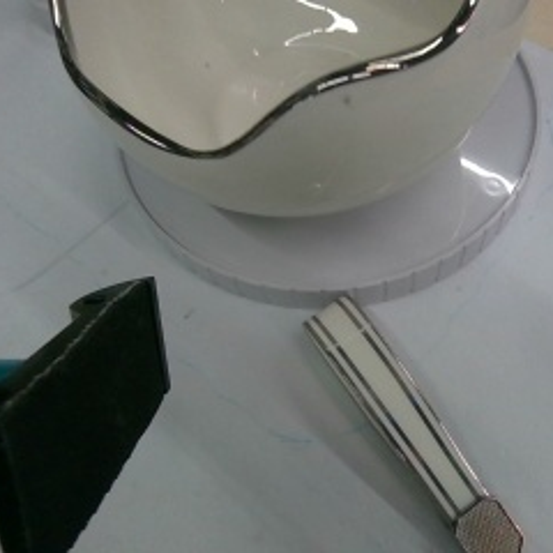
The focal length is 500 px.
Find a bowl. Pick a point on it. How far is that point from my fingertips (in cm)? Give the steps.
Where the fingertips would meet: pixel (387, 304), depth: about 11.2 cm
Bowl: pixel (291, 104), depth: about 10.3 cm
Ahead = object depth - fingertip depth = 10.3 - 11.2 = -0.9 cm
Right of the fingertips: about -2.0 cm
Down from the fingertips: about -4.2 cm
Straight-line distance = sqrt(ahead^2 + right^2 + down^2) = sqrt((-0.9)^2 + (-2.0)^2 + (-4.2)^2) = 4.7 cm
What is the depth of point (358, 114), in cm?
10.7
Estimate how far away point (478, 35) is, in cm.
10.8
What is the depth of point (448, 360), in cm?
16.8
